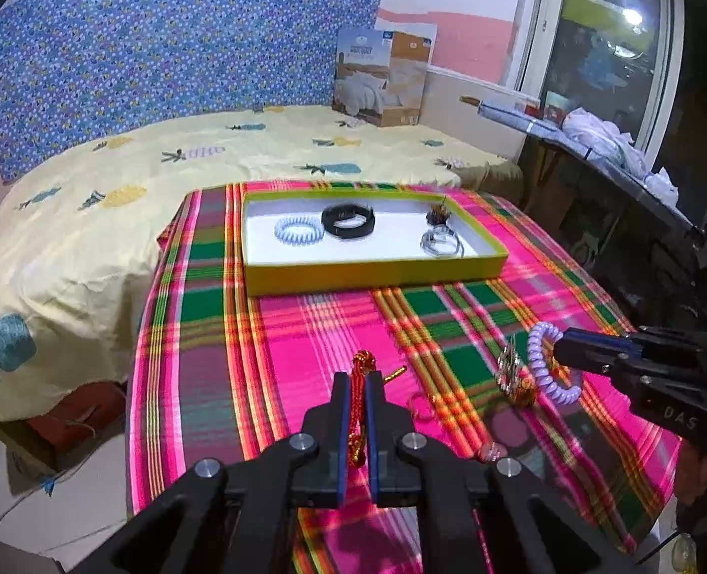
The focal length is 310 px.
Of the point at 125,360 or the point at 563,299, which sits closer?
the point at 563,299

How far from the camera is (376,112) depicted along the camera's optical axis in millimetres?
1340

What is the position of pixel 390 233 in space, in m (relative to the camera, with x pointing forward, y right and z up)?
(0.366, 0.045, 0.064)

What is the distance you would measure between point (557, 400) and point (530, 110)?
3.155 feet

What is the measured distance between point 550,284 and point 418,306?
0.716ft

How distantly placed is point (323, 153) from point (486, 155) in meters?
0.807

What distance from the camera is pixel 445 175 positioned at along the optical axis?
0.861 m

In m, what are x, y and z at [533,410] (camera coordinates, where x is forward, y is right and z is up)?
(0.200, 0.144, -0.098)

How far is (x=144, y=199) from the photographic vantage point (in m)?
0.509

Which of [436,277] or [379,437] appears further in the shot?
[436,277]

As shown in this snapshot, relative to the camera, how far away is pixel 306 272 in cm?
24.9

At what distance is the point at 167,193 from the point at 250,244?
392 millimetres

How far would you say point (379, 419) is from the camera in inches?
3.47

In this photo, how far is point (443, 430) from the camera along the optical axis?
18.3cm

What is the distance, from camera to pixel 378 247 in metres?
0.337

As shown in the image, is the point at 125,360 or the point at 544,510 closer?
the point at 544,510

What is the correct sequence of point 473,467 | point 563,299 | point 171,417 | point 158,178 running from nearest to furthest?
point 473,467 → point 171,417 → point 563,299 → point 158,178

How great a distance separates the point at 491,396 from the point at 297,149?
86.5cm

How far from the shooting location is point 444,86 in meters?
1.296

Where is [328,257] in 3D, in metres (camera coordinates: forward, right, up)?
(0.307, -0.025, 0.030)

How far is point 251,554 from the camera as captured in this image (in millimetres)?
39

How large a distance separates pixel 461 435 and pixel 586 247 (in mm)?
1442

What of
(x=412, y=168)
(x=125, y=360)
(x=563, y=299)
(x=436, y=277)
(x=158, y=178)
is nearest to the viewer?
(x=436, y=277)
